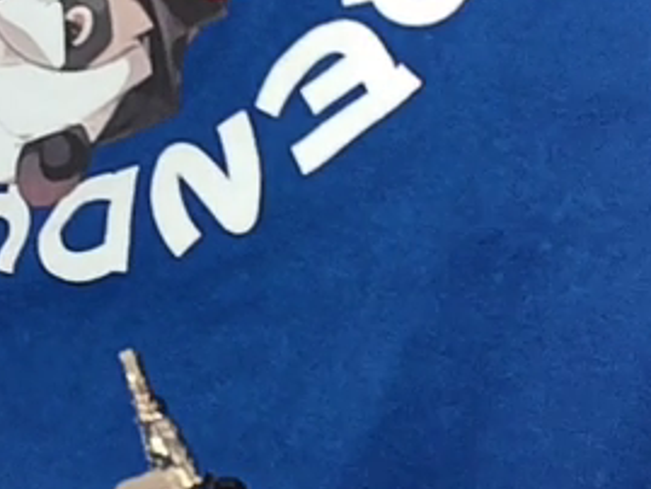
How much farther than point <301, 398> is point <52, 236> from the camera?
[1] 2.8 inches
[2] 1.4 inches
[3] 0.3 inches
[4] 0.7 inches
2
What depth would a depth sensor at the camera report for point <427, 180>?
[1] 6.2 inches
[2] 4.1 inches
1
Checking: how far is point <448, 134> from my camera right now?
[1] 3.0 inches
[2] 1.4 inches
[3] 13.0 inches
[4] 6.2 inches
4
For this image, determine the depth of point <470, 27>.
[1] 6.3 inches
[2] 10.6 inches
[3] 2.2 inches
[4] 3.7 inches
1
